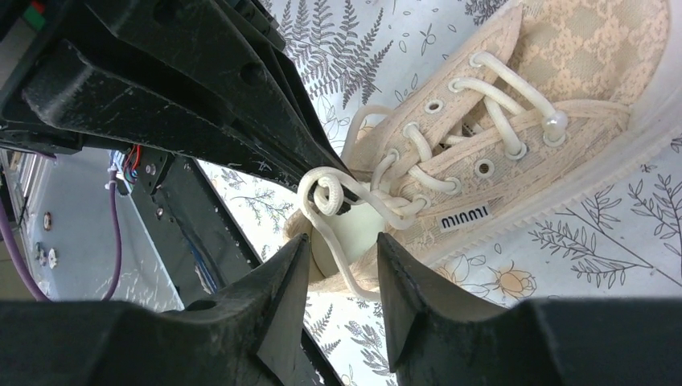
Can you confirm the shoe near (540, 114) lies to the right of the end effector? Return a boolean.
True
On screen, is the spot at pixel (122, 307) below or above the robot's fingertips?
Below
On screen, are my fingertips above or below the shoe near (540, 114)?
Below
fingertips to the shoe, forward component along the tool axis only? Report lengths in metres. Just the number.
0.040
